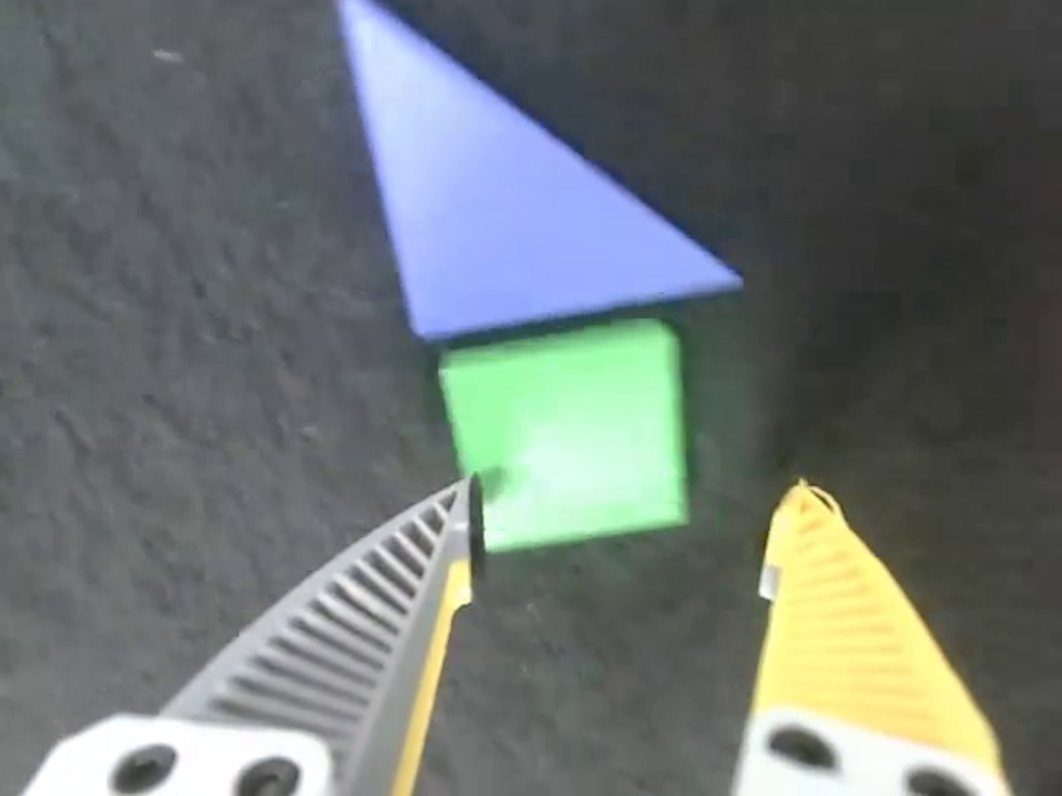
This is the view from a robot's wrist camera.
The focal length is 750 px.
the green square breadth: 3.9 centimeters
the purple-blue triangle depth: 11.2 centimeters
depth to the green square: 12.5 centimeters
